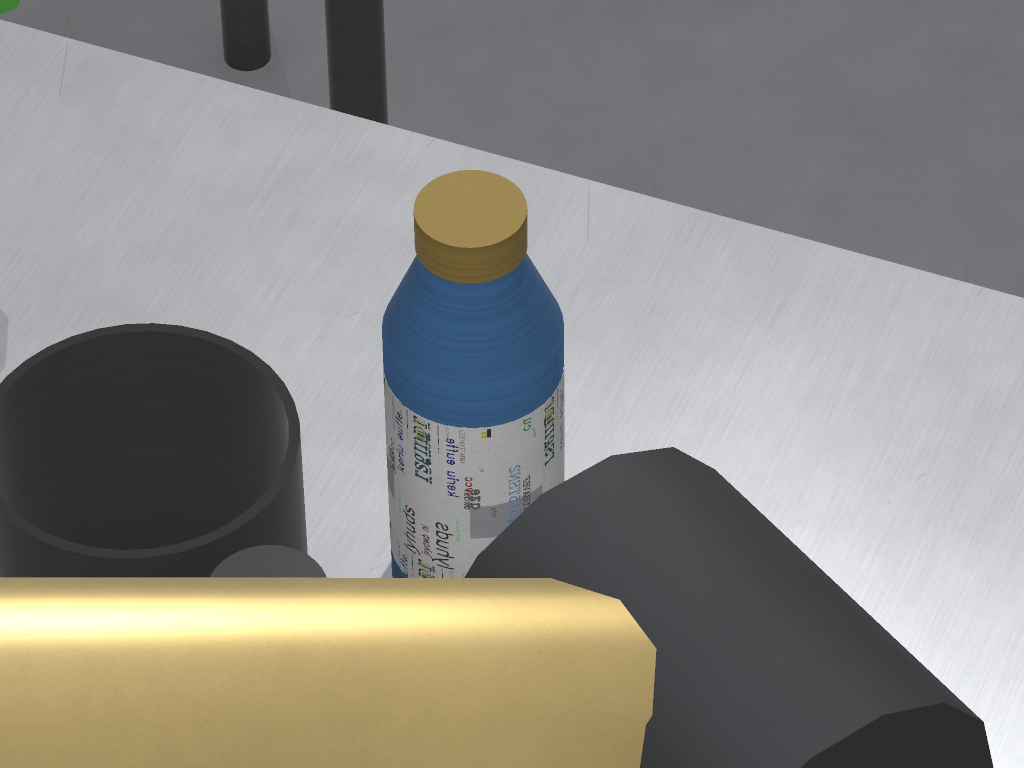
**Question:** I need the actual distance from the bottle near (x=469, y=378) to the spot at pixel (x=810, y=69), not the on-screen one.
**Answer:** 1.46 m.

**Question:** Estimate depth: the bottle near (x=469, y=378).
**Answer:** 1.20 m.

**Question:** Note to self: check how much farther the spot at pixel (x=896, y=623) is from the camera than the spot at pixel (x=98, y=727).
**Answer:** 0.44 m.

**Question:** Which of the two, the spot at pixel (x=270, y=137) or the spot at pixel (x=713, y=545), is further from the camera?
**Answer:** The spot at pixel (x=270, y=137).

